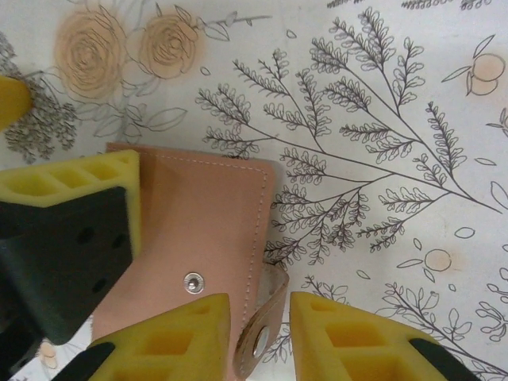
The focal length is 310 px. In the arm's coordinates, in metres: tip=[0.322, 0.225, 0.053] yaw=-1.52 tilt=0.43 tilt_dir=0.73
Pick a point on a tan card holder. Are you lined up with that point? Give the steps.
Tan card holder: at (205, 202)
Going straight down, the gripper lands at: (285, 263)
Gap right in the picture ≈ -0.031 m
Gap up in the picture ≈ 0.027 m
Picture right, in the arm's axes = (cos(yaw), sin(yaw)) = (cos(-1.52), sin(-1.52)) = (0.051, -0.999)
Picture up, in the arm's axes = (-sin(yaw), cos(yaw)) = (0.999, 0.051)
Move = gap right * picture right + gap up * picture up = -0.031 * (0.051, -0.999) + 0.027 * (0.999, 0.051) = (0.025, 0.032) m
Target = tip + move = (0.322, 0.225) + (0.025, 0.032) = (0.347, 0.257) m
Length of the move = sqrt(0.025^2 + 0.032^2) = 0.041 m
Lined up (within 0.02 m)? 0.041 >= 0.02, so no
